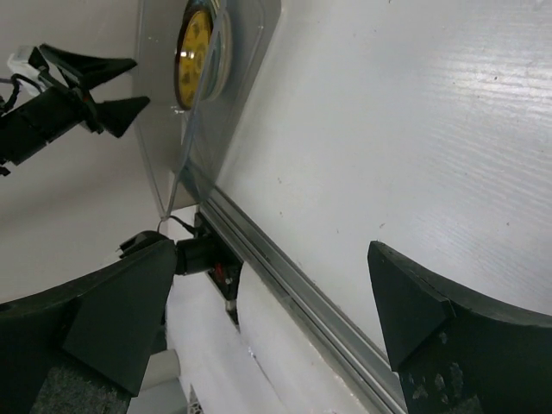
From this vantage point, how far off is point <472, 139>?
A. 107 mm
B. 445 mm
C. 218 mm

C.

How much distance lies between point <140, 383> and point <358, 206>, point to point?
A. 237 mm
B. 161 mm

A.

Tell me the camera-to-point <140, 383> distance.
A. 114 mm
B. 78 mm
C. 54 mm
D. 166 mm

A.

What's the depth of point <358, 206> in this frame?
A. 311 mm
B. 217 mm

A.

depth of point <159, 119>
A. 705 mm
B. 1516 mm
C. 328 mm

A.

